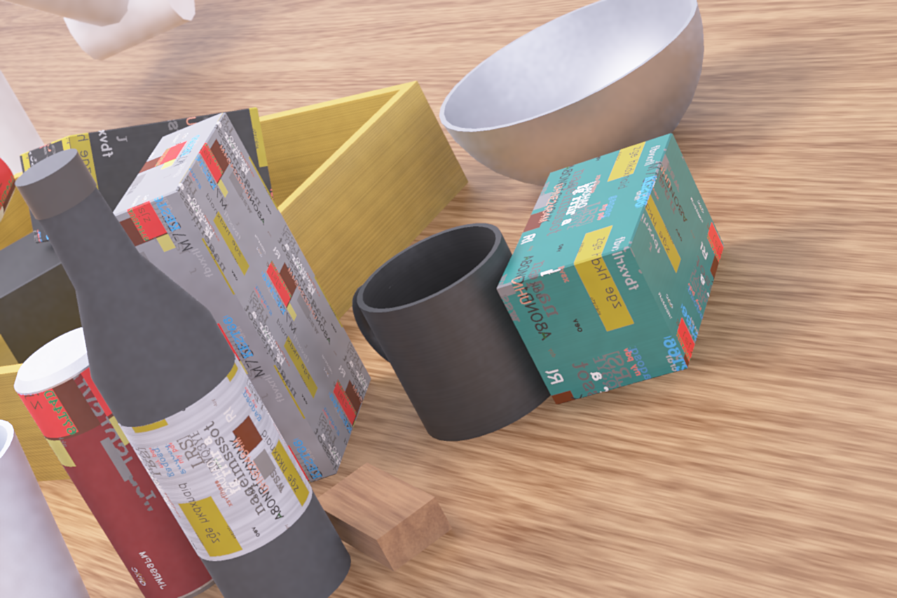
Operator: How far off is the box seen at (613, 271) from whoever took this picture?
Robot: 1004 millimetres or so.
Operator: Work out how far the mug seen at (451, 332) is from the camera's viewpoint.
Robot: That's 1035 millimetres.
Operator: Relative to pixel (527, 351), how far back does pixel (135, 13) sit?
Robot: Depth difference is 862 millimetres.
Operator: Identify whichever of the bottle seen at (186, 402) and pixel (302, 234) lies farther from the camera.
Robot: Pixel (302, 234), by depth.
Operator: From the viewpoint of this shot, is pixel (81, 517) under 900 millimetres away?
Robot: No
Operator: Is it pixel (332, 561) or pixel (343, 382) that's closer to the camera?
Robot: Pixel (332, 561) is nearer.
